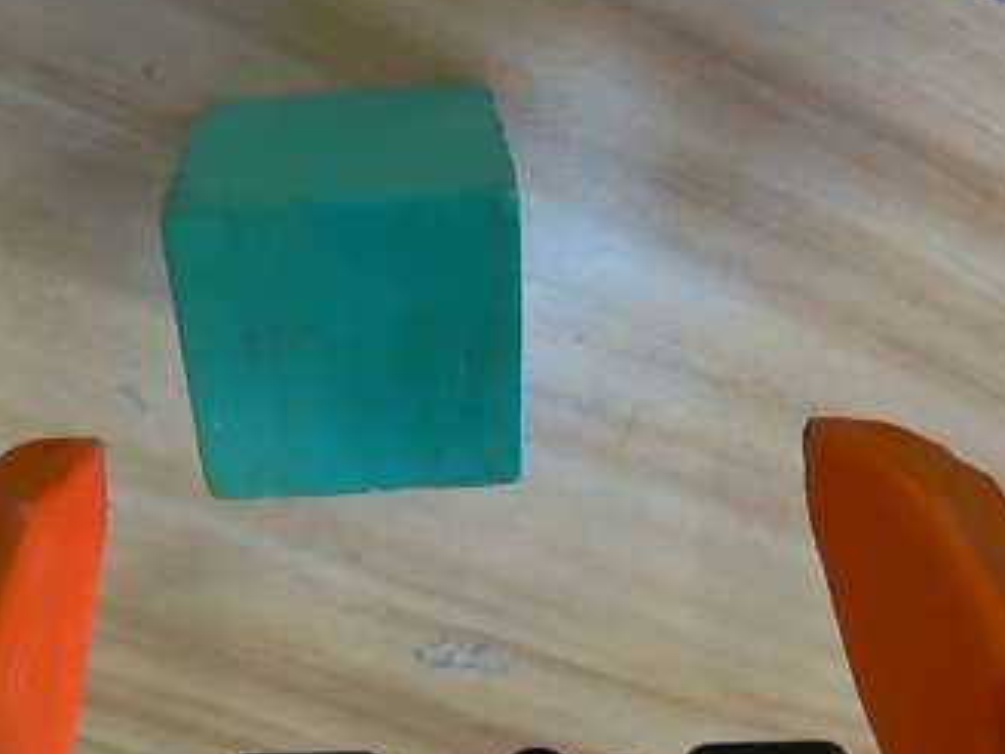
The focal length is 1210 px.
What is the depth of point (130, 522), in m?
0.208
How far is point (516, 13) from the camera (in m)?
0.163
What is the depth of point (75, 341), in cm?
18.9
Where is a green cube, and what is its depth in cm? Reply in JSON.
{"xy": [341, 292], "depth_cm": 14.0}
